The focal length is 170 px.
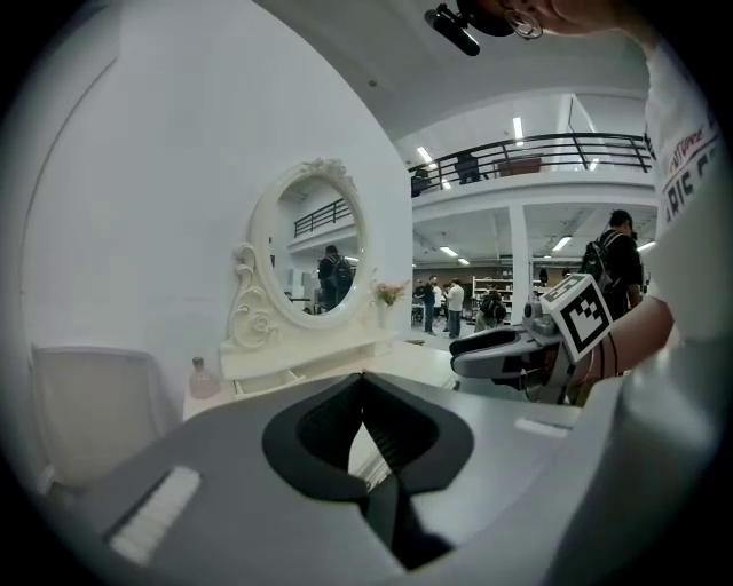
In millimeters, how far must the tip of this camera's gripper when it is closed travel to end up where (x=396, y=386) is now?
27

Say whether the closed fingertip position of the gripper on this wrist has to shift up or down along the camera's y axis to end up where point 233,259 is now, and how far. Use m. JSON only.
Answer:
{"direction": "up", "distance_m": 0.150}

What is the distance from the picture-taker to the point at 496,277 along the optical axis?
5.019 m

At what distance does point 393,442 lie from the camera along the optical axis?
74 mm

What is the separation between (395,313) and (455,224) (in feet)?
10.773

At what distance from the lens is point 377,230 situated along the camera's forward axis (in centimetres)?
91.7

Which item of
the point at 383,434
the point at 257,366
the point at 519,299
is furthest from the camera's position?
the point at 519,299

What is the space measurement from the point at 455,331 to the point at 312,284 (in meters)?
4.943

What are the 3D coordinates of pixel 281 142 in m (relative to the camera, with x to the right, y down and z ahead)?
(-0.316, -0.575, 0.508)

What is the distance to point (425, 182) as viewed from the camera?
10.390 ft

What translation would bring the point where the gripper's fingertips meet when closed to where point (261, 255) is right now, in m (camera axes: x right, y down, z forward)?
(-0.312, -0.159, 0.362)

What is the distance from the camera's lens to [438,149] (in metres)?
3.557

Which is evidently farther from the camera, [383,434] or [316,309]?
[316,309]

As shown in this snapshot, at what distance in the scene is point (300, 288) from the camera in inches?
24.68

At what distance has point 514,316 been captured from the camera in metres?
2.096

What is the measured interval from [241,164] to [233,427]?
704 millimetres

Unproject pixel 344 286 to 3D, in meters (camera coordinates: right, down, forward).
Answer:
(-0.088, -0.019, 0.804)

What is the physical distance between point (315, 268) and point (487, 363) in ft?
2.108

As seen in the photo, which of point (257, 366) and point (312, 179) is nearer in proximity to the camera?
point (257, 366)

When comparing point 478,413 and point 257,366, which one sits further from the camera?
point 257,366

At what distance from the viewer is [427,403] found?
0.067 m

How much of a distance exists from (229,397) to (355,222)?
853 millimetres

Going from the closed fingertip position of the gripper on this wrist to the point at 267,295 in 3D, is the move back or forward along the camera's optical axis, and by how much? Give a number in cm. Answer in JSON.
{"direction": "forward", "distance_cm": 38.8}

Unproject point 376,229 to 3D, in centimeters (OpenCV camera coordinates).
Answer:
(7.2, -33.4, 90.6)

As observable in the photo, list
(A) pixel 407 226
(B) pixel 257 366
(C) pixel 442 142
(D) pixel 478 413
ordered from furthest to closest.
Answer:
(C) pixel 442 142, (A) pixel 407 226, (B) pixel 257 366, (D) pixel 478 413

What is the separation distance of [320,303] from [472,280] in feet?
19.721

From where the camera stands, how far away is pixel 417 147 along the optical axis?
11.924ft
